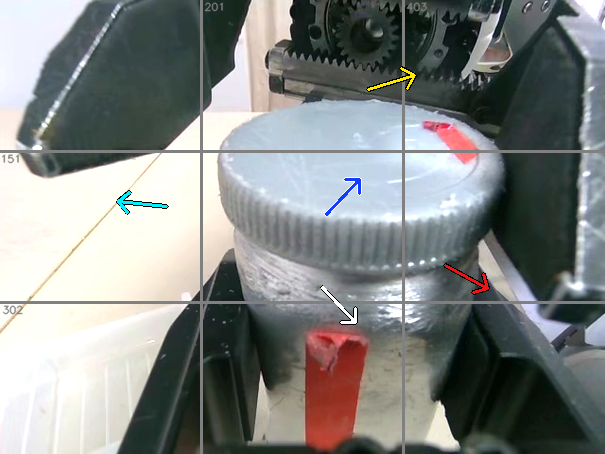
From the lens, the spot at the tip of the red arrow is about 0.071 m away.
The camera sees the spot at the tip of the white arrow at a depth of 0.057 m.
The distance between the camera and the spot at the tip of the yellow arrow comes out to 0.102 m.
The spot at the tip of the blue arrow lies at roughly 0.055 m from the camera.
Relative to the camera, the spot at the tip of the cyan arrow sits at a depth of 0.411 m.
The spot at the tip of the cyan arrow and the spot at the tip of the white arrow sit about 0.415 m from each other.
